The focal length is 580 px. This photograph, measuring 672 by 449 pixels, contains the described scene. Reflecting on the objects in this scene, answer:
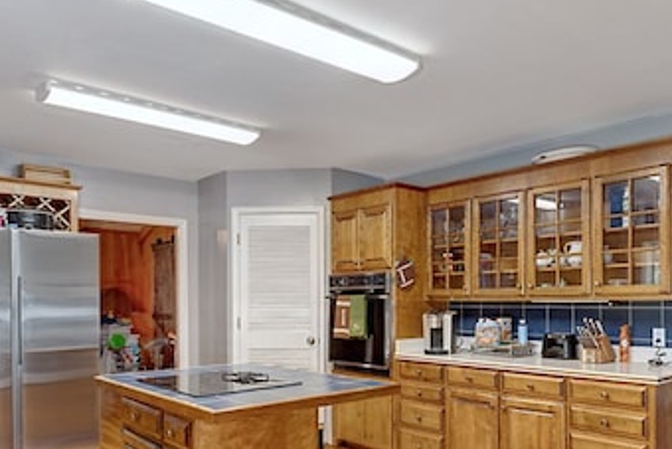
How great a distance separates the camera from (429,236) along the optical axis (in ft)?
15.8

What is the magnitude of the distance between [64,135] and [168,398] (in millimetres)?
2645

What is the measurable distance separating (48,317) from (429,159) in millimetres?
3115

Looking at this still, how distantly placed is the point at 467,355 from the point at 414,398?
1.70ft

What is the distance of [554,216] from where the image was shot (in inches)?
152

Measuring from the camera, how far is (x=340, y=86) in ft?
11.1

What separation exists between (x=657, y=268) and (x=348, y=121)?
85.0 inches

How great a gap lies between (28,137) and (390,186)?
2.61 meters

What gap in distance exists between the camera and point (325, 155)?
16.2 feet

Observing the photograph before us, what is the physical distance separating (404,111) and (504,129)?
0.82m

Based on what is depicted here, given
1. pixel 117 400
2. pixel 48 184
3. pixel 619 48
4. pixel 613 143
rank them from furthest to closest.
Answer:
pixel 48 184
pixel 613 143
pixel 117 400
pixel 619 48

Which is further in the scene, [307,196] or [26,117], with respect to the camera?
[307,196]

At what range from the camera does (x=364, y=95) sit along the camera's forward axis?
11.6 ft

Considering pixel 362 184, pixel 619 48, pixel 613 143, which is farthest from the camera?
pixel 362 184

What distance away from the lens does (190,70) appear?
3196 millimetres

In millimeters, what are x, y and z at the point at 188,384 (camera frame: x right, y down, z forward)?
(-704, 787, 2862)

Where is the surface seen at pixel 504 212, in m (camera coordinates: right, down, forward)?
(1.25, -0.08, 4.23)

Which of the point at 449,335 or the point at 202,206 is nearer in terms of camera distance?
the point at 449,335

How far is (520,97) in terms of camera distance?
11.3 feet

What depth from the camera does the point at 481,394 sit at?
12.2 feet

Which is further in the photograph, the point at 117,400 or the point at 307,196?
the point at 307,196

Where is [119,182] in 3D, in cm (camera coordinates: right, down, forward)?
(-186, -33, 549)

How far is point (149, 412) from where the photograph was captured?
2.82 meters
